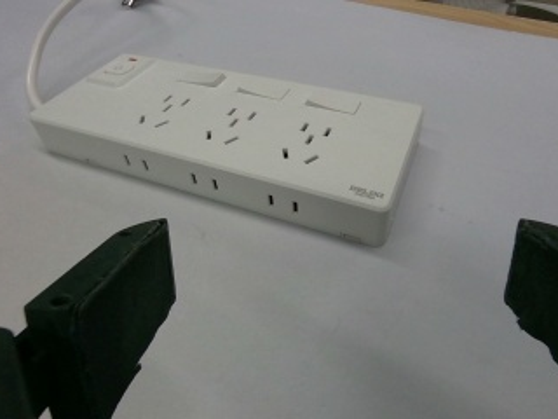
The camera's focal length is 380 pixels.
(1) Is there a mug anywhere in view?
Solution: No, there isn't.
(2) From where the camera stands, is the strip seen at 232,138 or the spot at 283,398 closer?
Solution: The spot at 283,398
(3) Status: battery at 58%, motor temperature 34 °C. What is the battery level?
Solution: 58%
(4) Say whether the spot at 257,398 sits closer to the lens than the spot at 0,250 does. True or false?
Solution: True
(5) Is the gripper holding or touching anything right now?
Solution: No, the gripper is open and isn't holding or touching anything.
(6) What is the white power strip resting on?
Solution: A pale, flat surface
